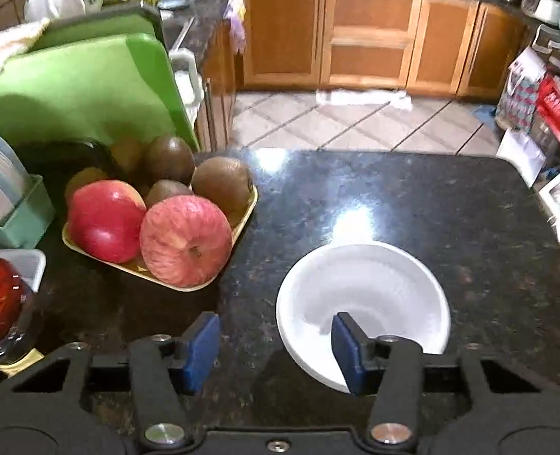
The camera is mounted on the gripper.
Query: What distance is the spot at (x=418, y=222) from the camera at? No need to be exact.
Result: 0.4 m
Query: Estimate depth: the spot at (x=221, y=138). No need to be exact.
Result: 1.7 m
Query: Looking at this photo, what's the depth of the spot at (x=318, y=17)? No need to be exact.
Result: 2.1 m
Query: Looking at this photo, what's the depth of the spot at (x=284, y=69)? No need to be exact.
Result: 2.3 m
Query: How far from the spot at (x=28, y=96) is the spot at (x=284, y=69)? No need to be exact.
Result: 2.2 m
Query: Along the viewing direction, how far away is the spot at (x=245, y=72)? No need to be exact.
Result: 2.4 m
